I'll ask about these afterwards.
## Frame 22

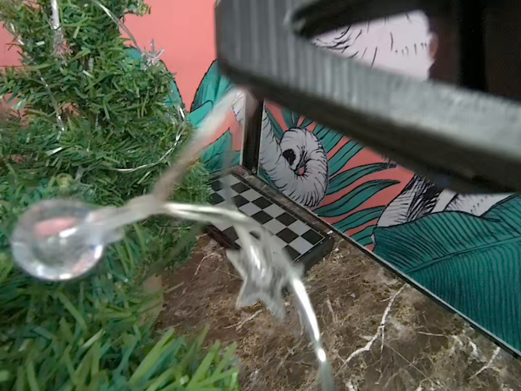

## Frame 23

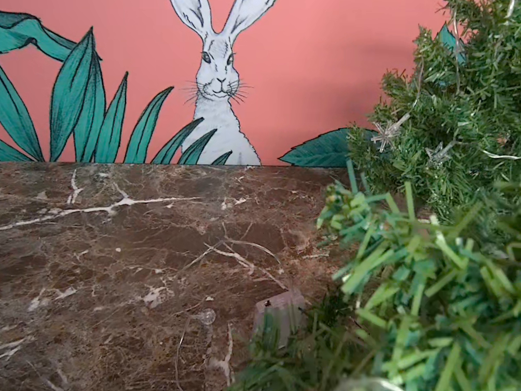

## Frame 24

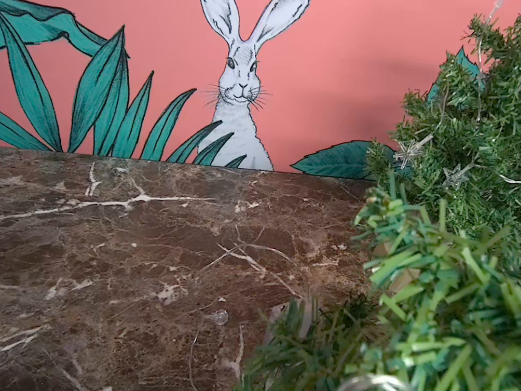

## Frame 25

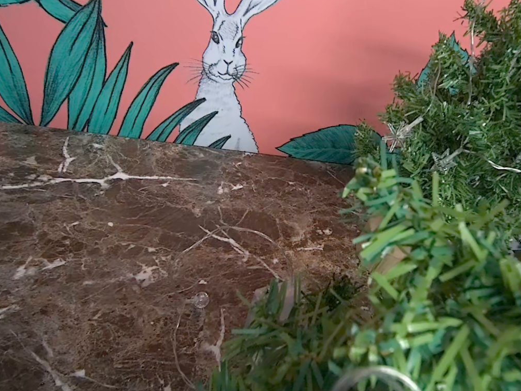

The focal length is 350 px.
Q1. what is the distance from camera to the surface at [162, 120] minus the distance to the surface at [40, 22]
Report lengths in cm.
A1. 10.6

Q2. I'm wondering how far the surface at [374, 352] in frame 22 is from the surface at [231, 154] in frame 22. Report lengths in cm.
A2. 56.1

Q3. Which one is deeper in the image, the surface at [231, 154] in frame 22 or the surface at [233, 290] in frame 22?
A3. surface at [231, 154] in frame 22

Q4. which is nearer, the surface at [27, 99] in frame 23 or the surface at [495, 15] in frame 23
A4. surface at [495, 15] in frame 23

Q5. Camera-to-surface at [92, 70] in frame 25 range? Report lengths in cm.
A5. 56.3

